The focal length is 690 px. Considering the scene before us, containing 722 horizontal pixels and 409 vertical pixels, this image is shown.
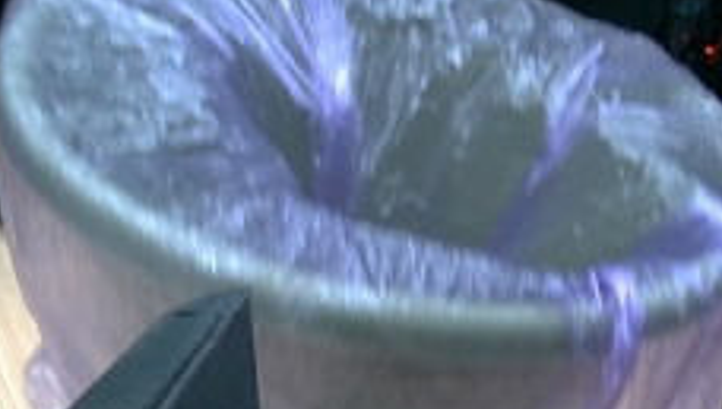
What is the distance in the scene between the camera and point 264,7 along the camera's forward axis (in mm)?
239

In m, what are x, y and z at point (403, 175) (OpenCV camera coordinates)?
(0.015, -0.009, 0.228)

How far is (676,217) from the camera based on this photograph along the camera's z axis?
16.6 cm

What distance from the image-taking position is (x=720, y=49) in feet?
6.36

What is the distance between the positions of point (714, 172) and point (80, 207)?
152mm

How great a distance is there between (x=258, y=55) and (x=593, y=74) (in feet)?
0.35

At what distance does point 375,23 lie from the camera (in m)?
0.23

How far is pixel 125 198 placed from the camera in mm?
147

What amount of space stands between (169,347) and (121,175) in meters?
0.09

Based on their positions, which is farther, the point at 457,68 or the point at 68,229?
the point at 457,68

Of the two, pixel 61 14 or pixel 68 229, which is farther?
pixel 61 14

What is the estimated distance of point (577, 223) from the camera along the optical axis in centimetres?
19.0

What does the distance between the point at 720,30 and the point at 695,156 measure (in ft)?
6.71

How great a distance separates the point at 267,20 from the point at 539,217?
0.11m

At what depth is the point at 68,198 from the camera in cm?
15.0

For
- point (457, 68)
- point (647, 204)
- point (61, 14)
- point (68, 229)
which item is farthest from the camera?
point (457, 68)

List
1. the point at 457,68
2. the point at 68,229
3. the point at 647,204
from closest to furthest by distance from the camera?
the point at 68,229 < the point at 647,204 < the point at 457,68

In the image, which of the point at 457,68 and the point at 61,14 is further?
the point at 457,68

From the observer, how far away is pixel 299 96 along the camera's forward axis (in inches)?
9.15

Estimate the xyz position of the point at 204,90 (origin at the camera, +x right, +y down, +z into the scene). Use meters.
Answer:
(-0.042, -0.031, 0.198)

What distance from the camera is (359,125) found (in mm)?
232

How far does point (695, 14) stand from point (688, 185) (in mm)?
1971

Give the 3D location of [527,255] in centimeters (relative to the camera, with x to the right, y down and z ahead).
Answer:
(5.0, 1.5, 20.3)
